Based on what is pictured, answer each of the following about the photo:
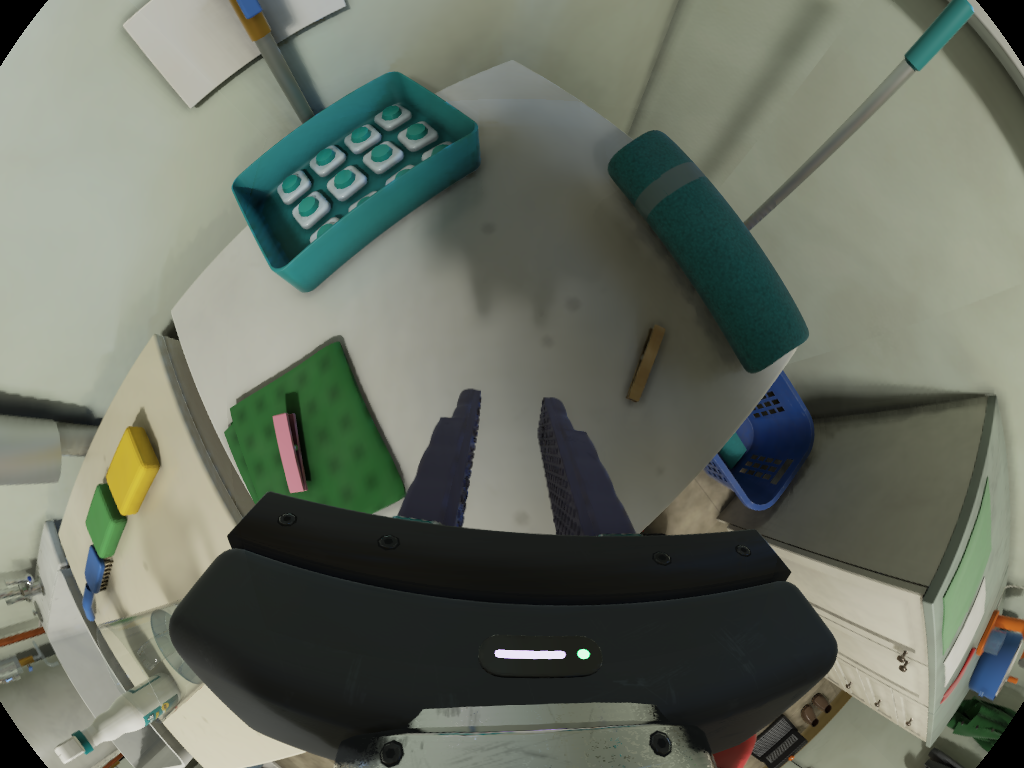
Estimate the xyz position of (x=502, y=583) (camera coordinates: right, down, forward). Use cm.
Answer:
(-0.2, 3.7, 6.0)

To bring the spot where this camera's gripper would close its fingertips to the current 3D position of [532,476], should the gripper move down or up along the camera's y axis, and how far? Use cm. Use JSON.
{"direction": "down", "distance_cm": 6.3}

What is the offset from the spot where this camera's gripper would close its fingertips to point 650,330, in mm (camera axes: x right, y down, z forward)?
(131, -67, 113)

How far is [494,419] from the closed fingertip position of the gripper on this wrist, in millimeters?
105

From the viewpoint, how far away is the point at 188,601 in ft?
0.118

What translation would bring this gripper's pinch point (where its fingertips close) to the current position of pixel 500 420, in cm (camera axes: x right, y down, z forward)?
(-0.9, 1.5, 10.3)

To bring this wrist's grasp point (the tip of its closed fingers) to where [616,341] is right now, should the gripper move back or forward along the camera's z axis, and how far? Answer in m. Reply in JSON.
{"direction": "forward", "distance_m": 0.115}

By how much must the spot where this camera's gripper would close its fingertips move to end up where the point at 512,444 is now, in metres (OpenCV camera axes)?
(0.002, 0.035, 0.100)

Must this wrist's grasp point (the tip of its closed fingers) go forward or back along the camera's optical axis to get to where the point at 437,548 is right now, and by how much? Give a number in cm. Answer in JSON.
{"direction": "back", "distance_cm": 14.1}

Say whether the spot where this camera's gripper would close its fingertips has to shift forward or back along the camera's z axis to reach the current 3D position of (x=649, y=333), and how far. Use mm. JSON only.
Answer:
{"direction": "forward", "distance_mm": 112}

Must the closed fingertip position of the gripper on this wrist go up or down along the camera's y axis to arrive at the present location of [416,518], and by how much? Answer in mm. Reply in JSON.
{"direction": "down", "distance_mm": 19}

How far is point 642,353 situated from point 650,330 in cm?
2.4

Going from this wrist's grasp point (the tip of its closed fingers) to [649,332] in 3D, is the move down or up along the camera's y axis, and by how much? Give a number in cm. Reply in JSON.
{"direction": "up", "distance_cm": 6.5}

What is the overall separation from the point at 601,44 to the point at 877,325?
0.959 meters

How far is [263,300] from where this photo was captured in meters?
0.324

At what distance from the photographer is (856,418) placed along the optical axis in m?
0.809

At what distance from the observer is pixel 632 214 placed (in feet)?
1.125

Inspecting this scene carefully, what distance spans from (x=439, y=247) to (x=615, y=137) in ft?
0.853

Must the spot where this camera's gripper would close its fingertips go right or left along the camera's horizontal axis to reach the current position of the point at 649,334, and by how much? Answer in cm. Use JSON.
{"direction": "right", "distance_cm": 12.9}

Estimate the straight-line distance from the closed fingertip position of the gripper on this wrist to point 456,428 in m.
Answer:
0.064
